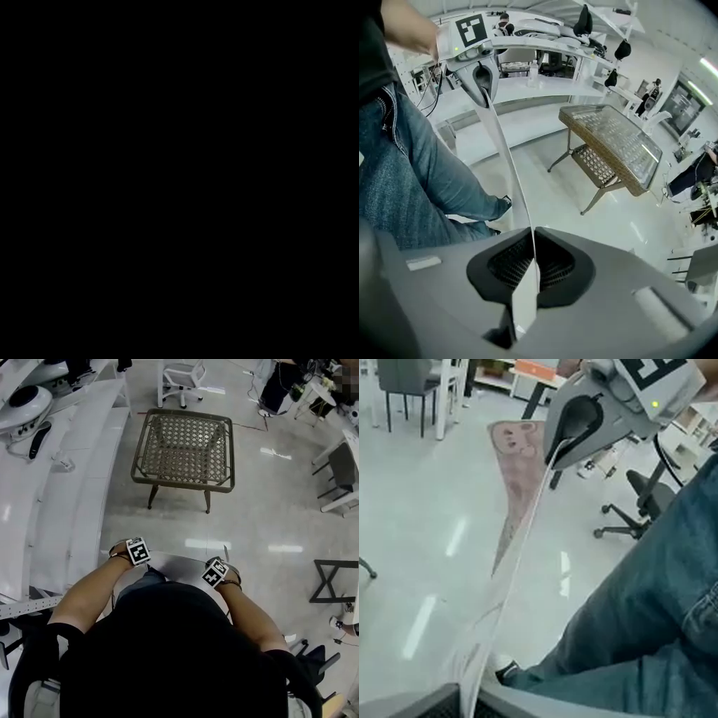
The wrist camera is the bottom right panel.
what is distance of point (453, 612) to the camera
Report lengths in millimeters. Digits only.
876
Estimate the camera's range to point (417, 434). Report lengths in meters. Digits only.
1.685
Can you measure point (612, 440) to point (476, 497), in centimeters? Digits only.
127.8
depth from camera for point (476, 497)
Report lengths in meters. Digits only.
1.412
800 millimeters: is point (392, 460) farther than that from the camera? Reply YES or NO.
YES
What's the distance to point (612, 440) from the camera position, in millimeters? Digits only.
242
